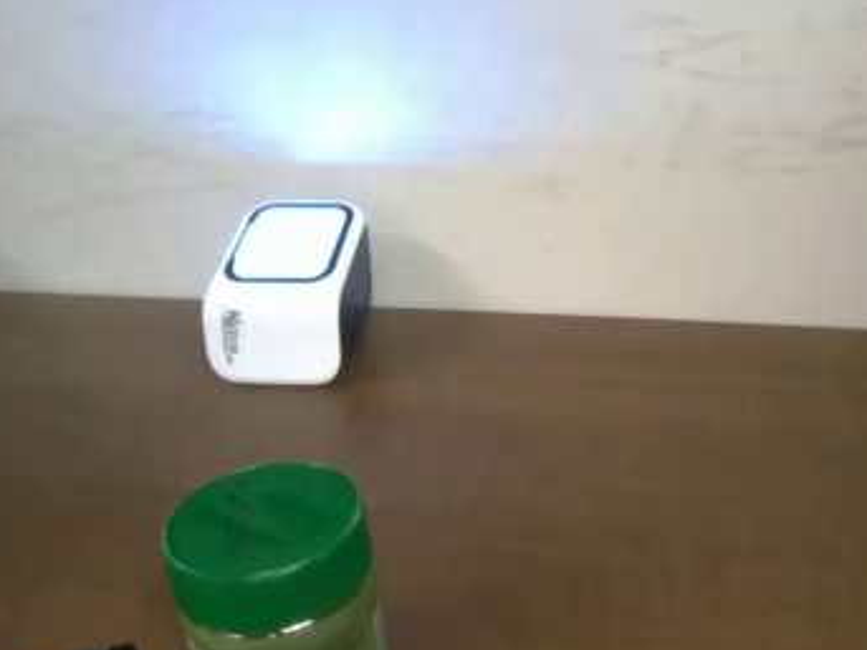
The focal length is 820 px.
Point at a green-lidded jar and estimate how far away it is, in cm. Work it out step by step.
Location: (266, 534)
Edges: (185, 627), (376, 589)
Apparent size = sqrt((376 - 185)**2 + (627 - 589)**2) = 195 px
Physical size ~ 6.1 cm
Distance from the camera = focal length * physical size / apparent size = 820 * 6.1 / 195 = 25.7 cm
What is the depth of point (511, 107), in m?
0.575
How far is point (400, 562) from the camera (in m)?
0.385
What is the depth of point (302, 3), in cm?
56.2
